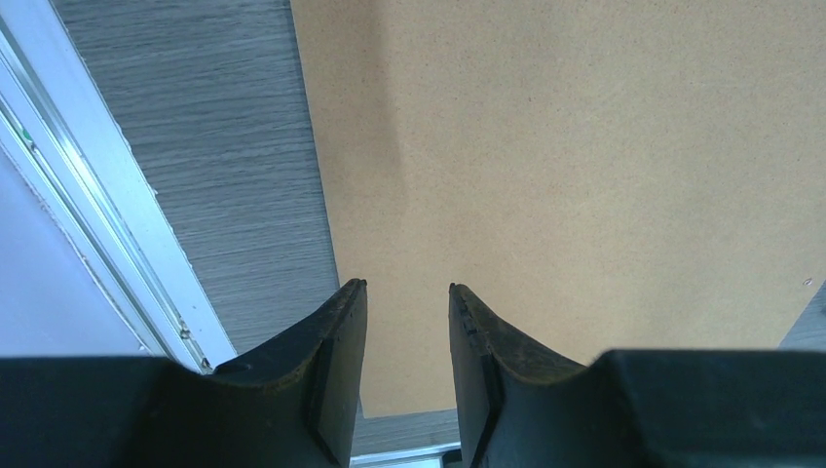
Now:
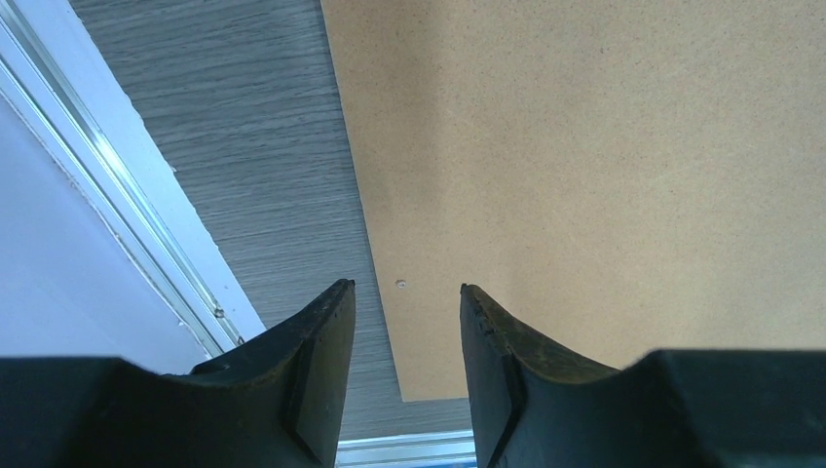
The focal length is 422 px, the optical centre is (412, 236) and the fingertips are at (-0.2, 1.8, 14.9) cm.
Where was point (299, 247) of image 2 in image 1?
[270, 265]
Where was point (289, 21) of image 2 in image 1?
[271, 67]
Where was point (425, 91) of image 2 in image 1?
[386, 127]
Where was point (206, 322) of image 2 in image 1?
[170, 344]
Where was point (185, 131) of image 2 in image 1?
[170, 157]
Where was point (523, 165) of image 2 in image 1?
[470, 192]
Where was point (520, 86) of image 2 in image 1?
[465, 125]
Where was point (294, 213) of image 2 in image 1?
[267, 233]
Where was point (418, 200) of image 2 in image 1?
[379, 222]
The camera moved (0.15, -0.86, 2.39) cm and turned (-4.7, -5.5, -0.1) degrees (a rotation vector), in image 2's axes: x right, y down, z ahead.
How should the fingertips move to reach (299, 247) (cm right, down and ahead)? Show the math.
Match in image 1: (270, 265)
Lens distortion: small
Without the rotation = (270, 265) rotated by (4.7, 5.5, 0.1) degrees = (314, 230)
Disparity in y = 230 - 247 = -17 px
Pixels from centre = 230 - 236 = -6 px
Depth = (focal length * move down - pixels from centre * move ahead) / disparity = (422 * (-0.86) - (-6) * 2.39) / (-17) = (-362.92 - (-14.34)) / (-17) = -348.58 / (-17) = 20.5 cm
Right of the camera = (x - centre x) * depth / focal length = (299 - 412) * 20.5 / 422 = -5.5 cm
Down from the camera = (y - centre y) * depth / focal length = (247 - 236) * 20.5 / 422 = 0.5 cm
Offset = (right, down, depth) - fingertips = (-5.5, 0.5, 20.5) - (-0.2, 1.8, 14.9) = (-5.3, -1.3, 5.6) cm
Would the fingertips close on that exact spot? no
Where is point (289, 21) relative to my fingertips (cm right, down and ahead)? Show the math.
Match in image 1: (271, 67)
Lens distortion: small
Without the rotation = (271, 67) rotated by (4.7, 5.5, 0.1) degrees = (311, 30)
Disparity in x = 311 - 289 = 22 px
Pixels from centre = 311 - 412 = -101 px
Depth = (focal length * move right - pixels from centre * move ahead) / disparity = (422 * 0.15 - (-101) * 2.39) / 22 = (63.3 - (-241.39)) / 22 = 304.69 / 22 = 13.8 cm
Right of the camera = (x - centre x) * depth / focal length = (289 - 412) * 13.8 / 422 = -4.0 cm
Down from the camera = (y - centre y) * depth / focal length = (21 - 236) * 13.8 / 422 = -7.0 cm
Offset = (right, down, depth) - fingertips = (-4.0, -7.0, 13.8) - (-0.2, 1.8, 14.9) = (-3.8, -8.8, -1.1) cm
Would the fingertips close on that exact spot? no
